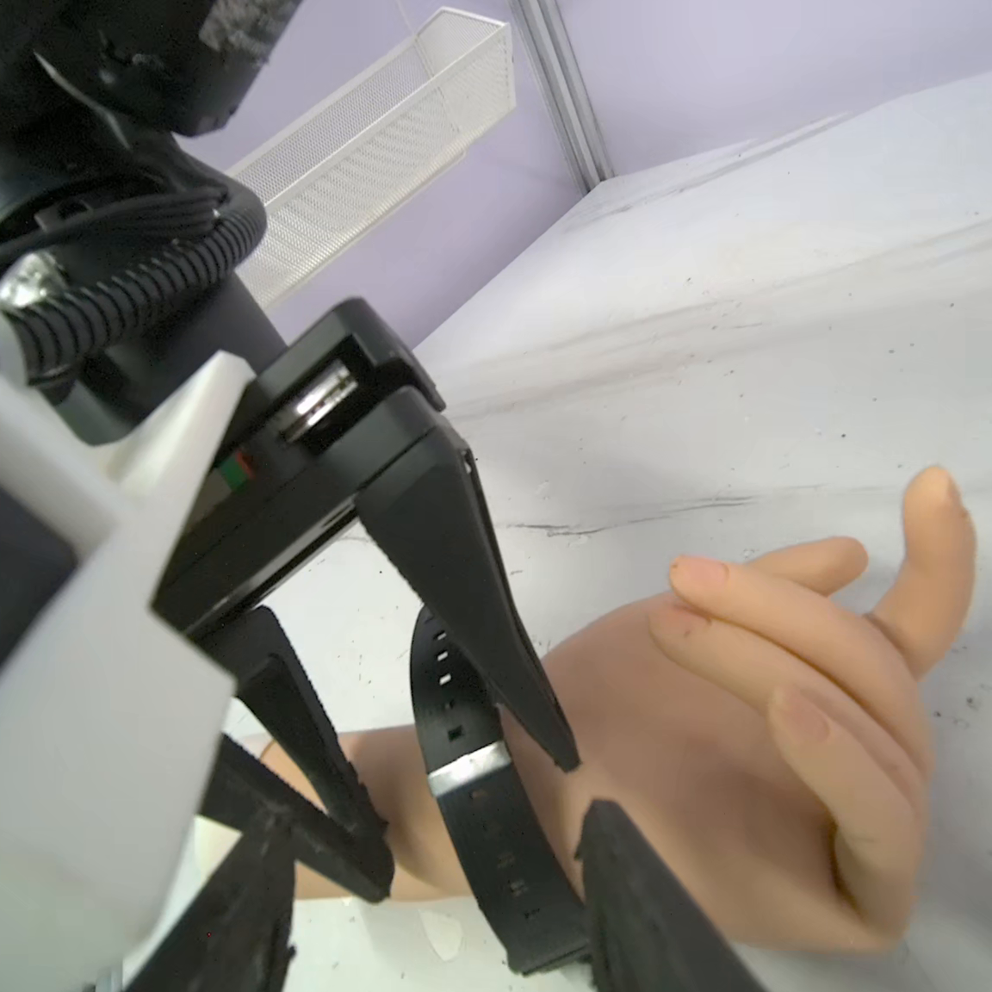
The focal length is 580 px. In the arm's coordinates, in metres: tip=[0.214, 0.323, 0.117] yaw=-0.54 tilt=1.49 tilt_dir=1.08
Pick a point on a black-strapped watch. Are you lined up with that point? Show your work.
Black-strapped watch: pixel (519, 884)
Going straight down, the gripper lands at: (435, 836)
Error right in the image ≈ -0.006 m (as if seen from straight overhead; perspective puts the point's pixel right of the landing spot)
Error up in the image ≈ 0.017 m (as if seen from straight overhead; perspective puts the point's pixel below the landing spot)
Image right, in the arm's axes = (cos(yaw), sin(yaw)) = (cos(-0.54), sin(-0.54)) = (0.858, -0.514)
Image up, in the arm's axes = (-sin(yaw), cos(yaw)) = (0.514, 0.858)
Move = error right * image right + error up * image up = -0.006 * (0.858, -0.514) + 0.017 * (0.514, 0.858) = (0.004, 0.018) m
Target = tip + move = (0.214, 0.323) + (0.004, 0.018) = (0.218, 0.341) m
Length of the move = sqrt(0.004^2 + 0.018^2) = 0.018 m
Lined up (within 0.02 m)? 0.018 < 0.02, so yes
